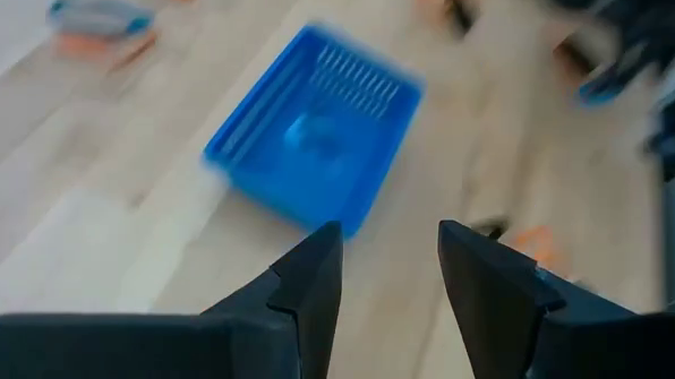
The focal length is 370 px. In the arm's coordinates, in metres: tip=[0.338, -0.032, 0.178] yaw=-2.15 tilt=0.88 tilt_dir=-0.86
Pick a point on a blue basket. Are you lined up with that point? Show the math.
Blue basket: at (314, 141)
Going straight down, the gripper lands at: (291, 317)
Offset right in the picture ≈ 0.007 m
Offset up in the picture ≈ 0.145 m
Picture right, in the arm's axes = (cos(yaw), sin(yaw)) = (cos(-2.15), sin(-2.15)) = (-0.547, -0.837)
Picture up, in the arm's axes = (-sin(yaw), cos(yaw)) = (0.837, -0.547)
Move = offset right · picture right + offset up · picture up = 0.007 · (-0.547, -0.837) + 0.145 · (0.837, -0.547) = (0.118, -0.085) m
Target = tip + move = (0.338, -0.032) + (0.118, -0.085) = (0.456, -0.117) m
Length of the move = √(0.118² + (-0.085)²) = 0.145 m
Lined up (within 0.02 m)? 0.145 ≥ 0.02, so no
